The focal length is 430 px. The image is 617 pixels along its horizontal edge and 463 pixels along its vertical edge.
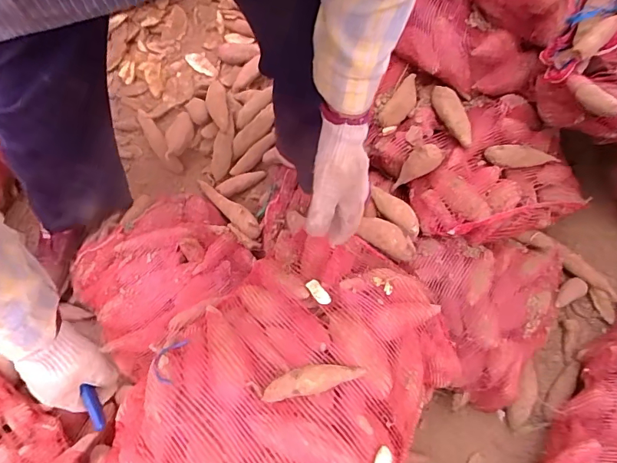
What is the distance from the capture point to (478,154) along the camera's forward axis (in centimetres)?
84.7

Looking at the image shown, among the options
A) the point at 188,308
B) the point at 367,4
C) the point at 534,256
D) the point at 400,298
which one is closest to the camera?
the point at 367,4

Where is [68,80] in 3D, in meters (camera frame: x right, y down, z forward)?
(-0.335, -0.211, 0.604)

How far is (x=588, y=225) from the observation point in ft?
3.477

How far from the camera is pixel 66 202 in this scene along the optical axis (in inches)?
32.51

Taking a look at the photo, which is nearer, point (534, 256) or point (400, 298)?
point (400, 298)

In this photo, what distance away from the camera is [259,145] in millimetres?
1027

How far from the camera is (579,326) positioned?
0.895m

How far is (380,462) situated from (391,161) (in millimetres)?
548

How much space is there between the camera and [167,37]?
117.5 centimetres

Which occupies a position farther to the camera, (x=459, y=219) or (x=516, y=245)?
(x=516, y=245)

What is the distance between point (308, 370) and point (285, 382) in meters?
0.036

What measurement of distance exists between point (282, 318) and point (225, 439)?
0.191 m

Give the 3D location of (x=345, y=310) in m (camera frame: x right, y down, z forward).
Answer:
(0.058, 0.124, 0.672)

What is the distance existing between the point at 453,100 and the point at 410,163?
166 mm

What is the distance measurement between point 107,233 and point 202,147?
0.292 metres

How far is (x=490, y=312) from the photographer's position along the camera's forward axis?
0.800 m

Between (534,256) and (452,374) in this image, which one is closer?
(452,374)

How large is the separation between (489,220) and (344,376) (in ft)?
1.319

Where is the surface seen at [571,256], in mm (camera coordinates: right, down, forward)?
(584, 55, 953)

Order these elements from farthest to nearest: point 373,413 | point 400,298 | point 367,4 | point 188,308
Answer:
1. point 188,308
2. point 400,298
3. point 373,413
4. point 367,4

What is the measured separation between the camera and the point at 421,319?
2.329ft

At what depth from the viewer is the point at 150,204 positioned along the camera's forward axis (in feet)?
3.054
